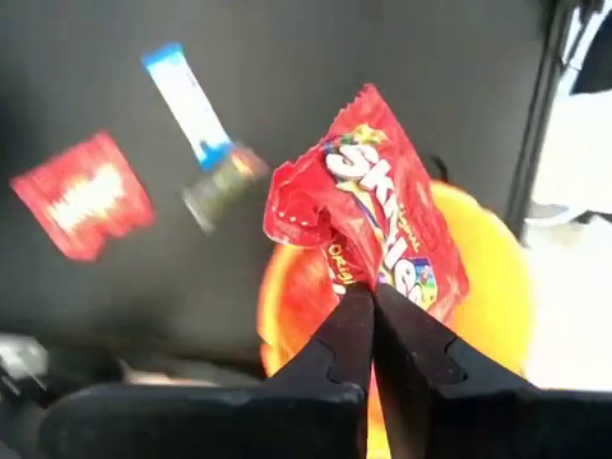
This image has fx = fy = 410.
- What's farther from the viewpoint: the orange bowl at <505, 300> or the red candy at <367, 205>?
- the orange bowl
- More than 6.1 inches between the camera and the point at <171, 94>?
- yes
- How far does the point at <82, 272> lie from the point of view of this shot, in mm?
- 337 millimeters
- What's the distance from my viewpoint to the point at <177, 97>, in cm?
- 33.4 centimeters
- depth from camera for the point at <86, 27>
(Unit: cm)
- 32.0 centimeters
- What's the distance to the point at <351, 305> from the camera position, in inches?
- 3.4 inches
